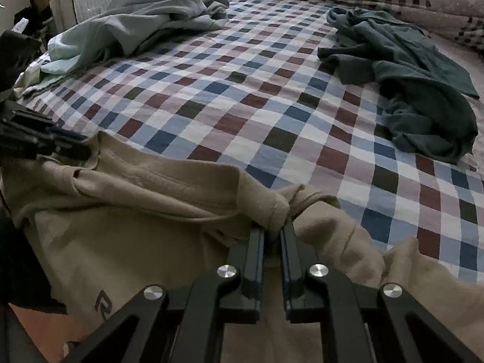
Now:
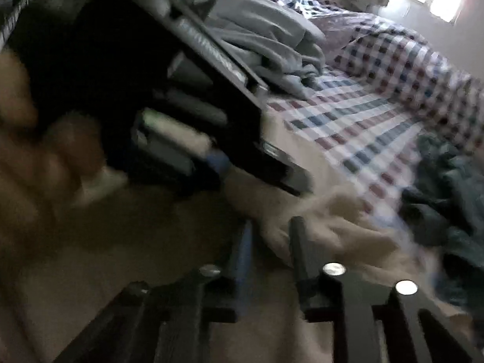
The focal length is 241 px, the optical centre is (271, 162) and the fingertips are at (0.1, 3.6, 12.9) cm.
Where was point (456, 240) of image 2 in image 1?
[379, 67]
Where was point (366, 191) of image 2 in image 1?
[285, 63]
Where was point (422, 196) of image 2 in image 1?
[337, 49]
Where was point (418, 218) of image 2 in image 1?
[338, 65]
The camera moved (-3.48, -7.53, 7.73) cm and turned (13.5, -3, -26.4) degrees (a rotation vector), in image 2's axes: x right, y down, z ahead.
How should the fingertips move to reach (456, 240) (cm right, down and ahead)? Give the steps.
Match in image 1: (379, 67)
Lens distortion: too large to triangulate
Depth by eye ≈ 21.7 cm
Right of the camera ≈ 22.6 cm
Down from the camera ≈ 9.5 cm
From the fingertips = (right, down, depth) − fingertips = (22.6, 9.5, 21.7) − (0.1, 3.6, 12.9) = (22.5, 5.9, 8.8) cm
Is that point where the fingertips would close? no
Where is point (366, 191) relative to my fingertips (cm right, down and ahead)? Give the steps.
Match in image 1: (285, 63)
Lens distortion: too large to triangulate
Depth by eye ≈ 27.9 cm
Right of the camera ≈ 11.9 cm
Down from the camera ≈ 3.6 cm
From the fingertips = (right, down, depth) − fingertips = (11.9, 3.6, 27.9) − (0.1, 3.6, 12.9) = (11.8, 0.0, 15.0) cm
Is that point where the fingertips would close? no
